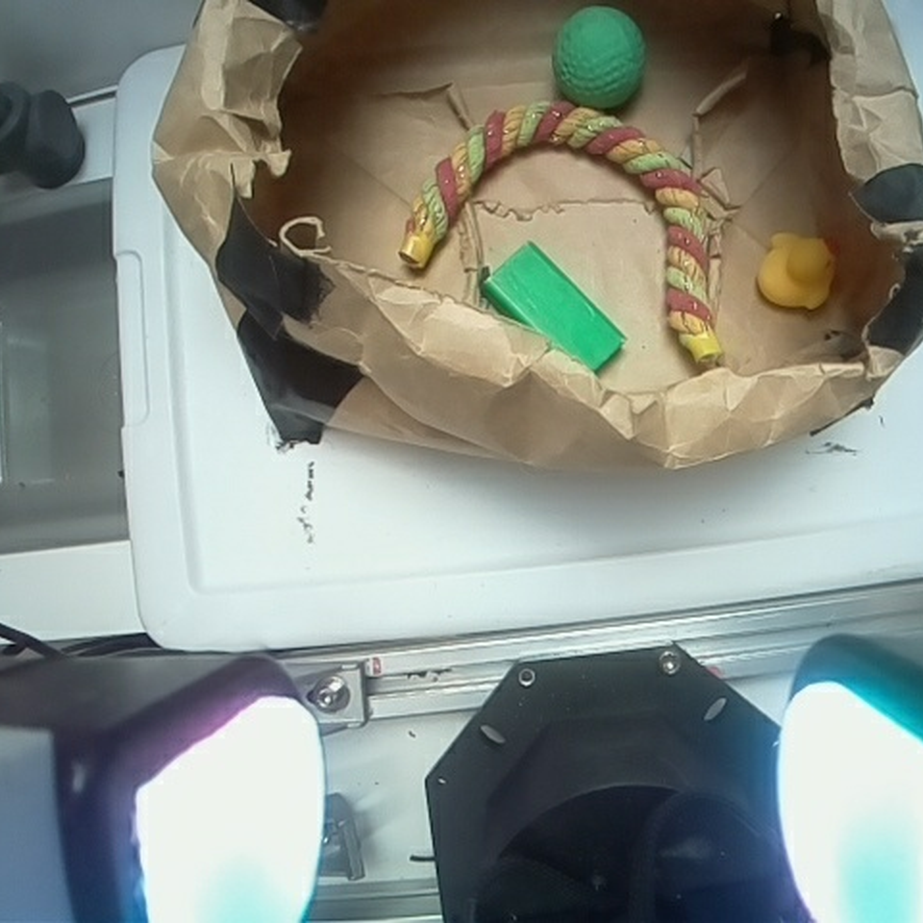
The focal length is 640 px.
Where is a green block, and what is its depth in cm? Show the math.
Pixel: (552, 310)
Edge pixels: (502, 265), (609, 365)
Span in pixels = √((609 - 502)² + (365 - 265)²) = 146 px
Physical span ≈ 6.3 cm
Depth = focal length × physical span / span in pixels = 640 × 6.3 / 146 = 27.6 cm
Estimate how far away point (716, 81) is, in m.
0.287
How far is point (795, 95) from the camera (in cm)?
28.1
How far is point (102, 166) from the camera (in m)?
0.304
